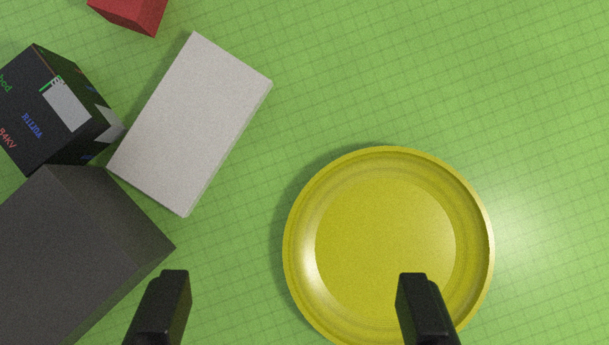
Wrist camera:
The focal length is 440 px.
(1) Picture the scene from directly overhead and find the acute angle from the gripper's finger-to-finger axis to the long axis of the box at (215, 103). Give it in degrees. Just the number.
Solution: 58
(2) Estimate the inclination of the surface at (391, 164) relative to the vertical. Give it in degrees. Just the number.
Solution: 68
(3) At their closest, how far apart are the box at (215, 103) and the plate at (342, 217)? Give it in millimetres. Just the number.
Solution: 67
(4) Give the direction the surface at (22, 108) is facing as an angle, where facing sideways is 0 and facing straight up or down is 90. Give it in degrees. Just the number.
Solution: 90
